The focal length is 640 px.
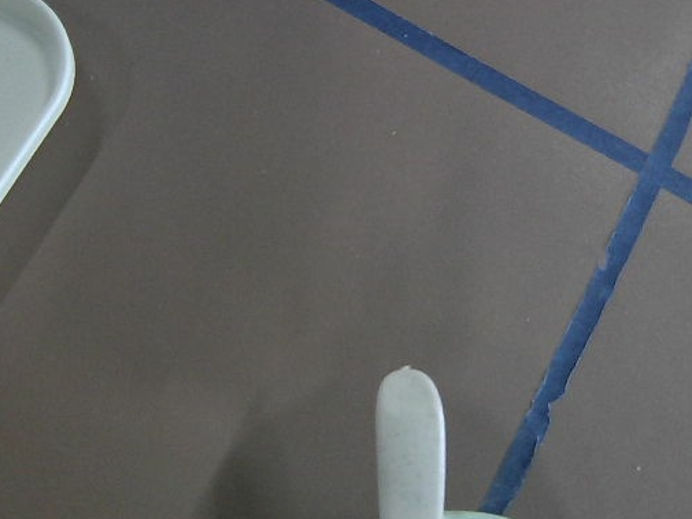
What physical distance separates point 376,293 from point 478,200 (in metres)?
0.055

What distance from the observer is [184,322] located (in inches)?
9.17

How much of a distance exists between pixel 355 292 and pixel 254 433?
2.43 inches

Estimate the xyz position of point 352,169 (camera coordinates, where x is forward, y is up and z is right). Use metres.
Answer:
(0.246, 0.035, 0.003)

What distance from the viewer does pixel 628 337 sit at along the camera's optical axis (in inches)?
9.54

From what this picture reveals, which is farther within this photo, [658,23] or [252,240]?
[658,23]

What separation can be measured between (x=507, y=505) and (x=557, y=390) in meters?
0.045

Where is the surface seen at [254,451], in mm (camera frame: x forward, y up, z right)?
(228, -67, -32)

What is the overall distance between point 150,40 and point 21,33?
0.155ft

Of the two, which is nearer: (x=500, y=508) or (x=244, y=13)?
(x=500, y=508)

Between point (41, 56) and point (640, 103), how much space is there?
0.237 metres

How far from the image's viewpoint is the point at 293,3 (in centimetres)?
25.6

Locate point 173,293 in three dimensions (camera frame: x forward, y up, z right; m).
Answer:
(0.234, -0.012, -0.063)

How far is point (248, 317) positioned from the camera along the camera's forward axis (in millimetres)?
235

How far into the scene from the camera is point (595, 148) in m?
0.253

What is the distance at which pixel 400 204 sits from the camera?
0.804ft

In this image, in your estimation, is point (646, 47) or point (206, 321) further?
point (646, 47)

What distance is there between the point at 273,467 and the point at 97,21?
0.598ft

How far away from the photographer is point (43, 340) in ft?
0.753

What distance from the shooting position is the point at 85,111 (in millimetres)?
243

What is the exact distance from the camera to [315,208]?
0.796 feet
